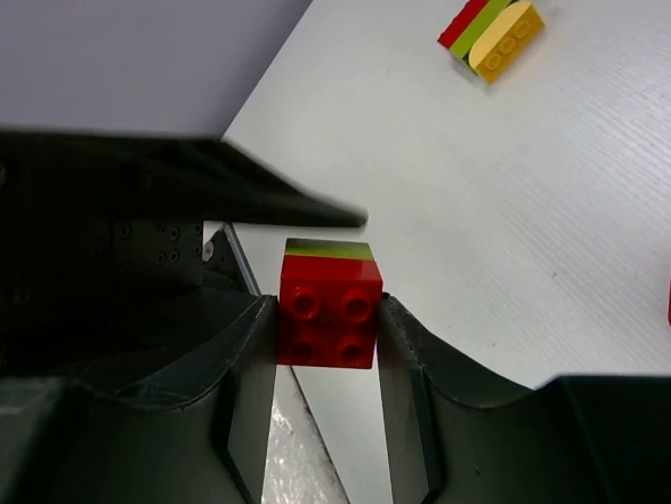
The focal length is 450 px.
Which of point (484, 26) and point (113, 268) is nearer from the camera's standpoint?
point (113, 268)

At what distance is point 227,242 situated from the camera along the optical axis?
618mm

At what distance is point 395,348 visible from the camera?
0.329ft

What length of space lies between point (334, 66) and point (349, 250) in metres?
0.452

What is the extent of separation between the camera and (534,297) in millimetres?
332

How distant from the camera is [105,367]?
0.143m

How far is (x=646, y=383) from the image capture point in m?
0.034

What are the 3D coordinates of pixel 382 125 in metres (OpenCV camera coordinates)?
(0.050, -0.134, 0.474)

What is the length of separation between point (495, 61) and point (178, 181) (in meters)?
0.331

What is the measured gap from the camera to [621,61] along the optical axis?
1.066ft

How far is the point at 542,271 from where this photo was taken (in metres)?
0.333

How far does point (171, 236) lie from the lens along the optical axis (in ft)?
0.611

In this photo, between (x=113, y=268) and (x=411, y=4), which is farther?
(x=411, y=4)

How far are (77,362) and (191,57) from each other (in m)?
0.611

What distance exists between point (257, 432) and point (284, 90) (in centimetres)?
57.8

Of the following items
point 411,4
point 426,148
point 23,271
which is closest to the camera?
point 23,271

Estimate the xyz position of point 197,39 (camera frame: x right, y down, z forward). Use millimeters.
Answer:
(-198, -305, 632)

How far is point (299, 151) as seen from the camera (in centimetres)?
56.3

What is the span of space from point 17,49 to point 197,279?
554mm

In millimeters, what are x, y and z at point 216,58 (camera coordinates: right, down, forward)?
(-179, -290, 662)

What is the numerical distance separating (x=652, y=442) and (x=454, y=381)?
0.047m

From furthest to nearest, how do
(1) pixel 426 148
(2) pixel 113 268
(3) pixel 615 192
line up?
(1) pixel 426 148
(3) pixel 615 192
(2) pixel 113 268

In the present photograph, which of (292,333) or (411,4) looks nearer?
(292,333)
